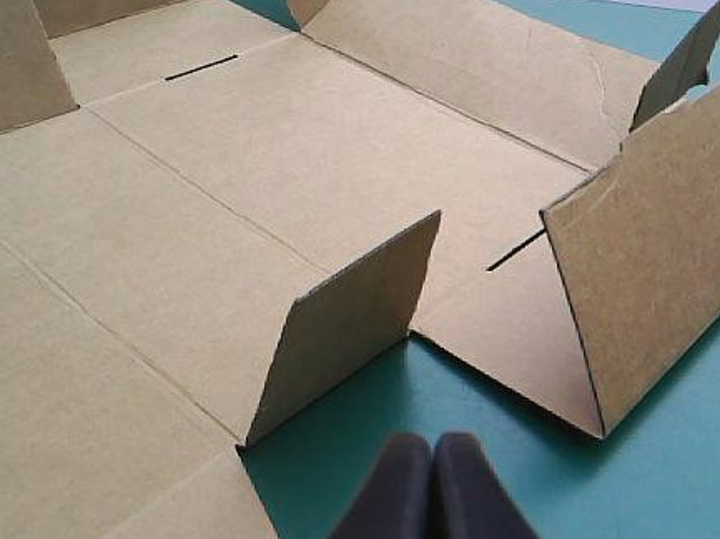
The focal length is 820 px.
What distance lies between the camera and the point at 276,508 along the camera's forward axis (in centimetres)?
30.6

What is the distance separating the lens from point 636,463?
0.326 m

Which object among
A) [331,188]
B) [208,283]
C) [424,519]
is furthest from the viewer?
[331,188]

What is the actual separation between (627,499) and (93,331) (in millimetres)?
237

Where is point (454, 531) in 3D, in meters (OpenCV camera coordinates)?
(0.010, 0.029, 0.090)

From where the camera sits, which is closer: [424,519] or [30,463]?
[424,519]

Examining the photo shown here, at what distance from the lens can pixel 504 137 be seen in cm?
51.5

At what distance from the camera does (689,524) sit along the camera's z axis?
0.305m

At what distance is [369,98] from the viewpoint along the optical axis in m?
0.546

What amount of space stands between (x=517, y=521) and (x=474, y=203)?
377mm

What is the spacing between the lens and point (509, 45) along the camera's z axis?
581mm

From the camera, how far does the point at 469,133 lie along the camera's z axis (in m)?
0.517

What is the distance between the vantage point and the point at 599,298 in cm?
31.5

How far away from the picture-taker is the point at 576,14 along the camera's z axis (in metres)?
0.672

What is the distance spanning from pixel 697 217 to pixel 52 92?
1.225 feet

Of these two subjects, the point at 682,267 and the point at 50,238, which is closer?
the point at 682,267

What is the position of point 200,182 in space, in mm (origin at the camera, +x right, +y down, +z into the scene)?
(-88, -49, 466)

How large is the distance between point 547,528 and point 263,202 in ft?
0.773

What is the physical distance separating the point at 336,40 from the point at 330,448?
365 mm

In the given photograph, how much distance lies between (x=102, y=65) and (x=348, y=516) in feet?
1.710

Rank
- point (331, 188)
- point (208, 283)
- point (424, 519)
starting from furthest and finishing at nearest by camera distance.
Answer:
point (331, 188)
point (208, 283)
point (424, 519)

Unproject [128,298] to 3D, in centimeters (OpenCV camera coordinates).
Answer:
(-10.6, 1.4, 39.1)

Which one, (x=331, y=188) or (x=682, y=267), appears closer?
(x=682, y=267)
